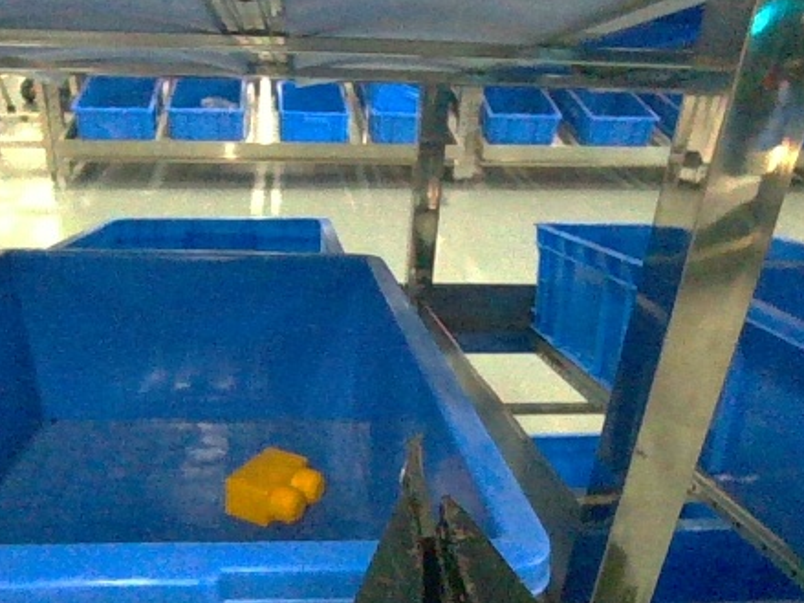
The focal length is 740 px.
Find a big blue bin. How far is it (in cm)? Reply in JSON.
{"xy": [127, 574], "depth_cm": 23.5}
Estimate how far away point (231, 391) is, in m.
0.720
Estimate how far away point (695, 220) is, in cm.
31.9
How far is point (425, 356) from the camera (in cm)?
44.3
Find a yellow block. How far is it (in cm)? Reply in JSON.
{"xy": [273, 484], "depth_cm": 55.6}
